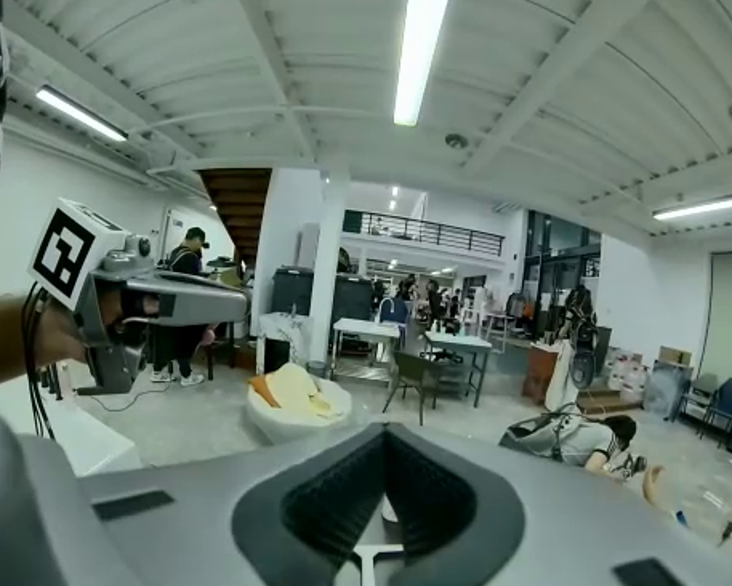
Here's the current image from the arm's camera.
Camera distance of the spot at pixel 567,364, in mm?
Estimated at 2324 mm.
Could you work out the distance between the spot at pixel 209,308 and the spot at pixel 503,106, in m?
They're about 2.496 m apart.
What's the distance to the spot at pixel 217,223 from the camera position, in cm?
533.0 cm from the camera.
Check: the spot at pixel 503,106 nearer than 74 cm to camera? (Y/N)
N
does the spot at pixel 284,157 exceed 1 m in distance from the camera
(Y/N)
Y
